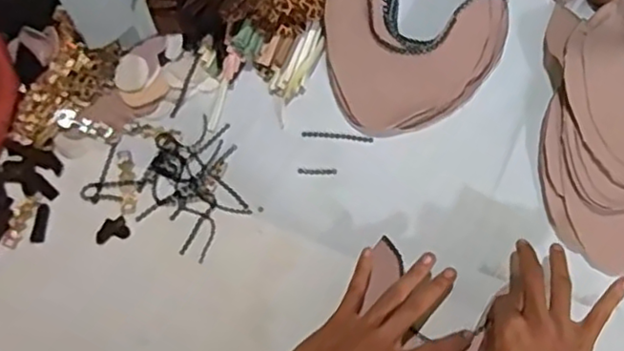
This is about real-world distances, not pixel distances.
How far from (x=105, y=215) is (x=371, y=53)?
298 mm

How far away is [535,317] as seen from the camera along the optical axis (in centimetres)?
49.6

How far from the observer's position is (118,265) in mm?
655

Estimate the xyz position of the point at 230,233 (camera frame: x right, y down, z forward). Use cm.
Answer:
(-7.4, 5.5, 64.9)

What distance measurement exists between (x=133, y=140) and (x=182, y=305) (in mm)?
170

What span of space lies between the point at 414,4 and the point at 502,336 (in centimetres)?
35.8

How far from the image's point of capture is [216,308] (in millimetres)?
631

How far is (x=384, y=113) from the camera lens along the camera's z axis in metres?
0.640

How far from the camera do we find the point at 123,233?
26.07 inches

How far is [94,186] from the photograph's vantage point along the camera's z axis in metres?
0.674

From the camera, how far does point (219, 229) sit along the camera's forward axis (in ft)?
2.135

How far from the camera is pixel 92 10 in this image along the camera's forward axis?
2.197 ft

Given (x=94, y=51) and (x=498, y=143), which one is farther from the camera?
(x=94, y=51)

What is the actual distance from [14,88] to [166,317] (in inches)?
10.58

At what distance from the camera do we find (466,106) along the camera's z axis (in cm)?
63.2

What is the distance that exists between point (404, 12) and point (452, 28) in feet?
0.247

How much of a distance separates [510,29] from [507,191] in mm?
173

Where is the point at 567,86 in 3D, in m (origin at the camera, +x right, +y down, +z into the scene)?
(0.245, -0.086, 0.575)

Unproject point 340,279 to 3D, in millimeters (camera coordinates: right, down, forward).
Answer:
(29, 98, 611)
